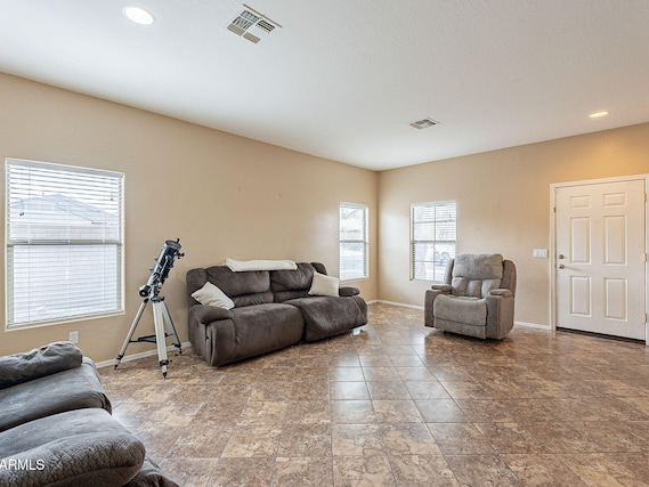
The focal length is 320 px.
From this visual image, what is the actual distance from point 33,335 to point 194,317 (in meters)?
1.32

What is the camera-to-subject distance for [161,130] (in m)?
3.66

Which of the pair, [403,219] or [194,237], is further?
[403,219]

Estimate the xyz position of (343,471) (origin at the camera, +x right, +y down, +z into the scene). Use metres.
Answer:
(0.11, 1.25, 1.75)

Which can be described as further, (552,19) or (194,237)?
(194,237)

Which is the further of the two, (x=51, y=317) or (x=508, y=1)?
(x=51, y=317)

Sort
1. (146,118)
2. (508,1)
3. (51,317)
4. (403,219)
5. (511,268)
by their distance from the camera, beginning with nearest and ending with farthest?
(508,1), (51,317), (146,118), (511,268), (403,219)

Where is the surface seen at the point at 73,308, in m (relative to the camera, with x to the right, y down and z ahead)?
(-2.41, 0.63, 3.11)

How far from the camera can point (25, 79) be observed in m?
2.85

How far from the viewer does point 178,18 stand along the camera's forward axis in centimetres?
209

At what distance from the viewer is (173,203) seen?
374 centimetres

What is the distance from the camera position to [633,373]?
299cm

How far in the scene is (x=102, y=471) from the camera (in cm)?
93

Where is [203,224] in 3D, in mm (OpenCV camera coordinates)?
(-1499, -240, 4003)

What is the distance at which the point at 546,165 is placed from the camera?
4.54 metres

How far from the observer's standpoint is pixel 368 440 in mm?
2017

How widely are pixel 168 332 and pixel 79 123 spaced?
2306 millimetres

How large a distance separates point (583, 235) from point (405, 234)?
268cm

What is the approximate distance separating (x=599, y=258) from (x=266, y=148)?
4.74 metres

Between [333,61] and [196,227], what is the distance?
2.48 m

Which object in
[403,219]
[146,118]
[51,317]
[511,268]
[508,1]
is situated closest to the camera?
[508,1]

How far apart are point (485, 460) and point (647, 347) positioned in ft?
11.3

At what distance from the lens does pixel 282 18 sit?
6.83ft
